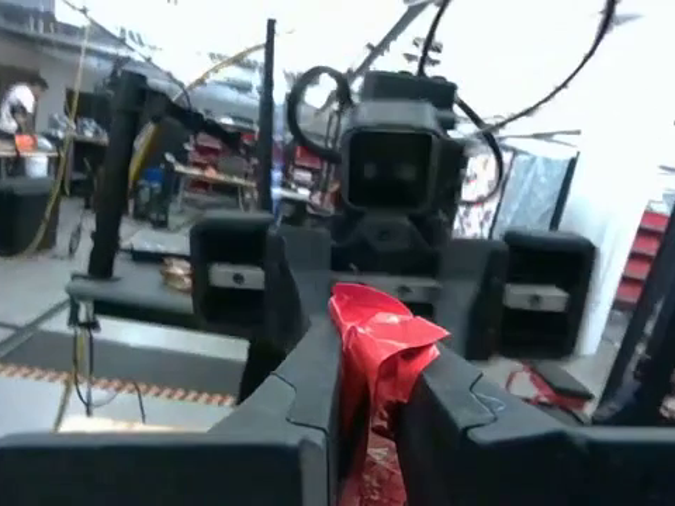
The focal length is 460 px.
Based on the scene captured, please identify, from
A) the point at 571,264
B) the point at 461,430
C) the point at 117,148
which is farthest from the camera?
the point at 117,148

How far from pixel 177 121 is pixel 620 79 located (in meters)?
4.04

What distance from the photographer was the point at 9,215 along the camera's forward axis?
361.6 cm

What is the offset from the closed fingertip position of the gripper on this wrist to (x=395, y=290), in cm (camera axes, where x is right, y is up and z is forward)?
(1.9, 0.4, 9.4)

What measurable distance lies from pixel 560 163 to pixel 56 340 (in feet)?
12.43

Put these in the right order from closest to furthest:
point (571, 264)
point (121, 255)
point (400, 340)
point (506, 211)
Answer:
point (400, 340) → point (571, 264) → point (121, 255) → point (506, 211)

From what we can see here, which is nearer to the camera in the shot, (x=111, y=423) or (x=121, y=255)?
(x=111, y=423)

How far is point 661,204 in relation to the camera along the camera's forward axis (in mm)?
3547

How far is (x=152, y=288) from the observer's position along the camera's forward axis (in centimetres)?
88.0

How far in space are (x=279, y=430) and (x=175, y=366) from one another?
108.66 inches

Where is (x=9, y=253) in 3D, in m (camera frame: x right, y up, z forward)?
(-2.740, -0.006, 3.679)

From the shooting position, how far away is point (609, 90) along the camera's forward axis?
3.81 m

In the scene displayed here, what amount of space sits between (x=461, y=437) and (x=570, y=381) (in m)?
3.19

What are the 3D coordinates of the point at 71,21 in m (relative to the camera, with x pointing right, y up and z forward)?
(-2.586, 2.243, 4.313)

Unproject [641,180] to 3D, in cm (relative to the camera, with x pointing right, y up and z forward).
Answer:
(233.4, 55.5, 354.7)

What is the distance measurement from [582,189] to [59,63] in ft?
16.19

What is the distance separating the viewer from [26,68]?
4238 millimetres

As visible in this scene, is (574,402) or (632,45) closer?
(574,402)

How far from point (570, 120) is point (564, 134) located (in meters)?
0.12

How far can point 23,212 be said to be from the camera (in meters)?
3.68

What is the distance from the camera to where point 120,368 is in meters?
2.43

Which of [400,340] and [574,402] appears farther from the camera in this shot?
[574,402]

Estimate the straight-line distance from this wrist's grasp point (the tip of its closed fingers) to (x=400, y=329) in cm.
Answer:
2.4

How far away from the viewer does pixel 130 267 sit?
963 mm

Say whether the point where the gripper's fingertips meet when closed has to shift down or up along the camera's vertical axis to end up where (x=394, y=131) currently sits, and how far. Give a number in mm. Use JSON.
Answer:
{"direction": "up", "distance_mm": 75}

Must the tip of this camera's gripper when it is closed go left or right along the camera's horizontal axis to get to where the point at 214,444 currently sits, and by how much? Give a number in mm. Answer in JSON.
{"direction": "left", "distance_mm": 16}

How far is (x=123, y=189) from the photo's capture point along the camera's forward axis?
85.4 centimetres
